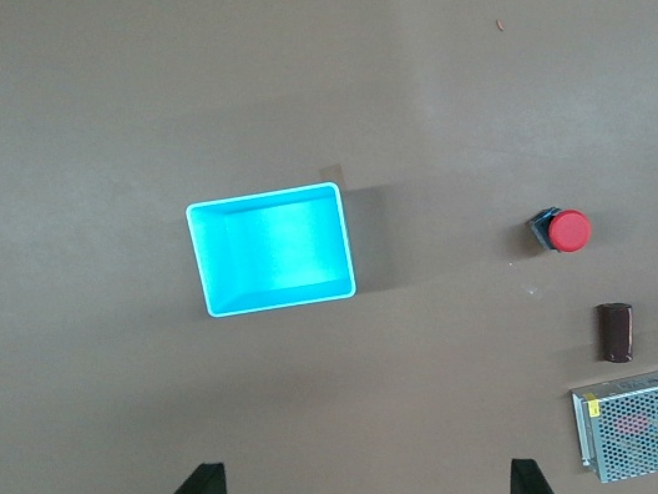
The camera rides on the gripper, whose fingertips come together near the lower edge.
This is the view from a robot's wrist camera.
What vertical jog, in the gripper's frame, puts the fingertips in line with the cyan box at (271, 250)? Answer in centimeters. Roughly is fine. 7 up
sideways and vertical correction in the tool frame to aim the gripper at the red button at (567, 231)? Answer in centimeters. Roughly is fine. 16 to the right and 9 up
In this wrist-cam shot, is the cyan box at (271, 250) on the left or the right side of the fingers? left
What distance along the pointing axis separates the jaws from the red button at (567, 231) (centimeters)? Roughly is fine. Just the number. 29
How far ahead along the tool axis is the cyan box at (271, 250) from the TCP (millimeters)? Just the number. 364
